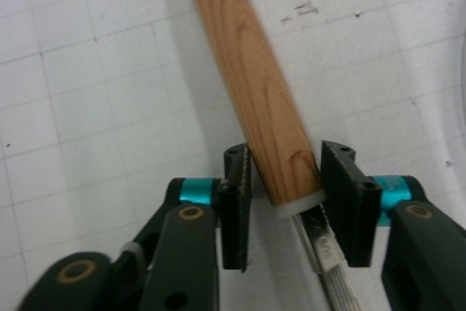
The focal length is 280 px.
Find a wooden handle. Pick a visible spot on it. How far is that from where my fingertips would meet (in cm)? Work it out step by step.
Where the fingertips would meet: at (279, 171), depth: about 11.2 cm
Wooden handle: at (277, 140), depth: about 8.2 cm
Ahead = object depth - fingertip depth = 8.2 - 11.2 = -3.0 cm
Right of the fingertips: about -0.3 cm
Down from the fingertips: about -1.1 cm
Distance = sqrt(ahead^2 + right^2 + down^2) = sqrt((-3.0)^2 + (-0.3)^2 + (-1.1)^2) = 3.2 cm
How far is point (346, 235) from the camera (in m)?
0.07
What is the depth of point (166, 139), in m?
0.11
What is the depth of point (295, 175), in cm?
7.7
